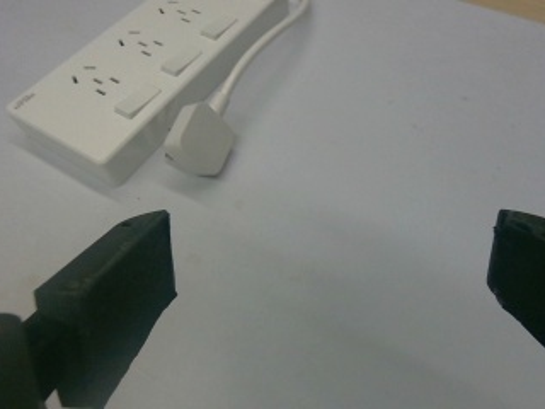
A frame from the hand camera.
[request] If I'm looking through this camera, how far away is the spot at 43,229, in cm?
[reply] 22.7 cm
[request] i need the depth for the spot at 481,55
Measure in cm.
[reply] 28.9 cm
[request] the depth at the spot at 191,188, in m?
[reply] 0.237 m
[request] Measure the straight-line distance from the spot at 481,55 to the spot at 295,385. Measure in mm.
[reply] 285 mm
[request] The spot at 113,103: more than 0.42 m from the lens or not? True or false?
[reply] false
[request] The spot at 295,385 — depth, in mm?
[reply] 178 mm
